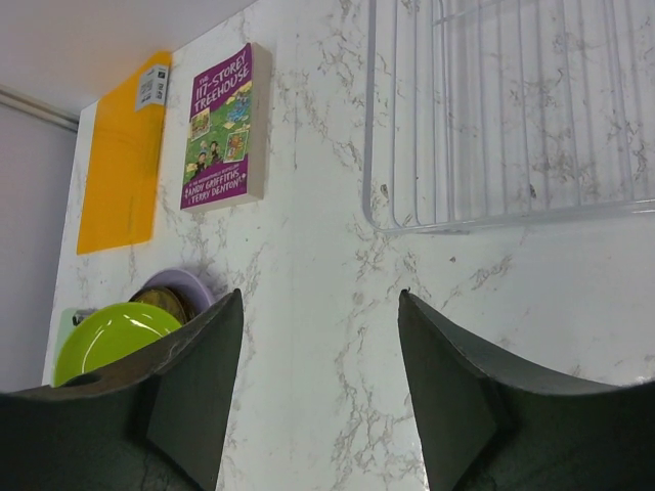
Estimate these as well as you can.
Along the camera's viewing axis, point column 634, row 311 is 26cm out.
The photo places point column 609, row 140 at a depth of 29cm.
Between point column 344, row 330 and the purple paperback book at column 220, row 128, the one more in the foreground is point column 344, row 330.
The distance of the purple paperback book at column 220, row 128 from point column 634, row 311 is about 46cm.
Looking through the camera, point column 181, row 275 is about 51cm away.
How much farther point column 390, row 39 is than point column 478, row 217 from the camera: 8cm.
